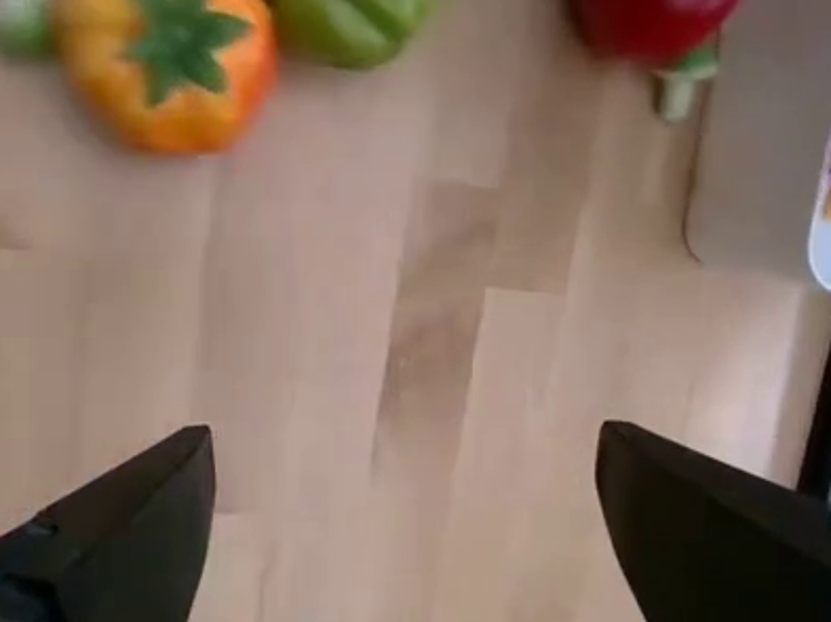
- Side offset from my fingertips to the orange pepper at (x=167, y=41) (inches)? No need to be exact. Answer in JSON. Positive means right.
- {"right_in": -3}
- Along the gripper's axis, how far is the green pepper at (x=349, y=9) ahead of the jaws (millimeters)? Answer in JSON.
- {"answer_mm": 193}
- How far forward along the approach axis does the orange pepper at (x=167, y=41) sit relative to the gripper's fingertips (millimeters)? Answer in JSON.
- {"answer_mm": 159}
